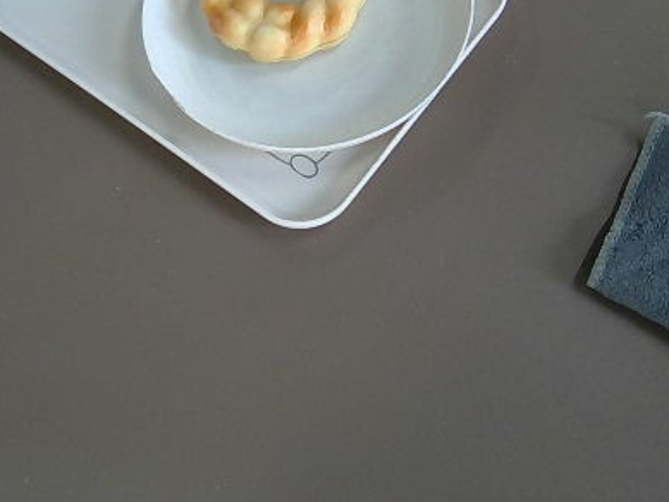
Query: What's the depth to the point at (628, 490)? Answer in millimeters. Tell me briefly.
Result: Along the camera's viewing axis, the point at (628, 490) is 403mm out.
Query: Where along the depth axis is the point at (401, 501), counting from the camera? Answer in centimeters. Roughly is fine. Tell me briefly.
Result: The range from the camera to the point at (401, 501) is 40cm.
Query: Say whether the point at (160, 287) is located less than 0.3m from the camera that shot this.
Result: no
